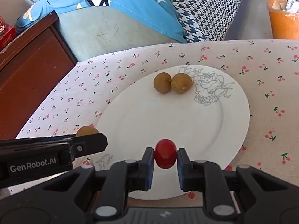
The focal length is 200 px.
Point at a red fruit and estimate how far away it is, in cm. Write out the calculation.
Position in the image: (165, 157)
Opposite edges: (165, 139), (165, 169)
Span in pixels = 169 - 139 = 30 px
Physical span ≈ 2.2 cm
Depth = focal length · physical span / span in pixels = 200 · 2.2 / 30 = 14.7 cm
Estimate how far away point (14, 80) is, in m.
0.38
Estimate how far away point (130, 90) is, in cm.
31.1
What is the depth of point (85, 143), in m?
0.15
